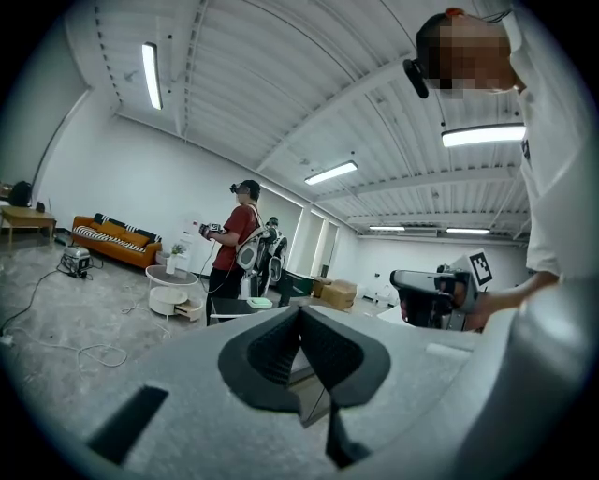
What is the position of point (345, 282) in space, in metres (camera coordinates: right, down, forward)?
(1.308, 1.316, 3.825)

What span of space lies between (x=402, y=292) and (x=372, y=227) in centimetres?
505.4

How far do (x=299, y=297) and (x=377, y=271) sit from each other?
3.532 metres

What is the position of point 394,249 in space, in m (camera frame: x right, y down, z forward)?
(3.623, 0.507, 4.826)

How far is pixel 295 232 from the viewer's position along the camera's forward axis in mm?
4295

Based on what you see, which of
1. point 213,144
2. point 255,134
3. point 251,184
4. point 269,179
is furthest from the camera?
point 269,179

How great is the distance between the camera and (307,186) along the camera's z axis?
3740mm

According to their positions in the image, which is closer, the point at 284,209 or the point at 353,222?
the point at 284,209

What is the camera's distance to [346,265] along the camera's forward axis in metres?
5.440

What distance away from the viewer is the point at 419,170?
6.186 ft

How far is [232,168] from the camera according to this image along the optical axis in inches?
117.98

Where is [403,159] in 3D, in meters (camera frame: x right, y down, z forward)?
(1.692, -1.254, 1.831)

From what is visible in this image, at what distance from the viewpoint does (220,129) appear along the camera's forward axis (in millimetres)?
2145

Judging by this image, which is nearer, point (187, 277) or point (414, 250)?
point (187, 277)

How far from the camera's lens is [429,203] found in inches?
104.47

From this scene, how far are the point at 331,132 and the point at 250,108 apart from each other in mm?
1296

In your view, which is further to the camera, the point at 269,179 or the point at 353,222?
the point at 353,222

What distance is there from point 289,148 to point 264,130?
570 millimetres

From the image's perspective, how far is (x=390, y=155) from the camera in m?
1.869

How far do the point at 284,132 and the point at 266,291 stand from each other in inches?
122.13

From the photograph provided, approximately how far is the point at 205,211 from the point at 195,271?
4.358 feet

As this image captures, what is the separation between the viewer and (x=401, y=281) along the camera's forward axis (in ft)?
0.637

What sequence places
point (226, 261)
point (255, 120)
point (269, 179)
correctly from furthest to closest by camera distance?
point (269, 179)
point (255, 120)
point (226, 261)
